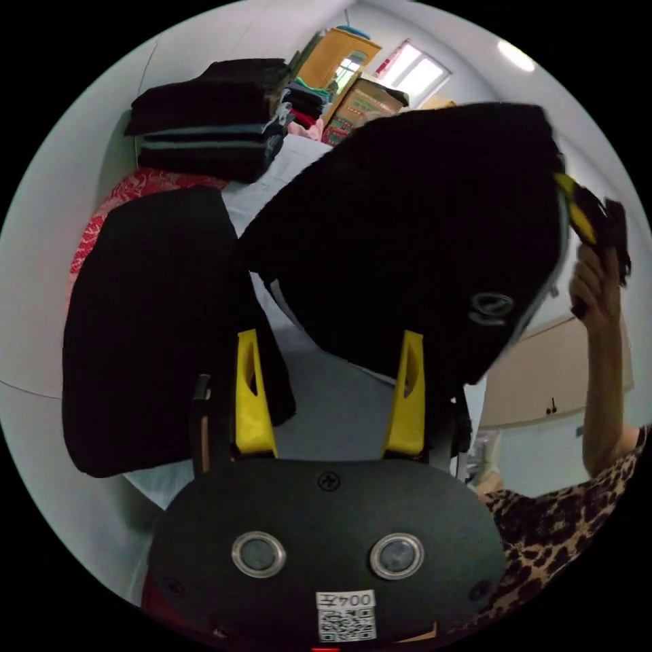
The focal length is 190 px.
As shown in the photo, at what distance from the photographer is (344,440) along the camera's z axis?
291 millimetres

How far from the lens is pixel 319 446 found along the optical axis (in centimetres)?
26.9

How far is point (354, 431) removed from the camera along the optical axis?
0.990 ft
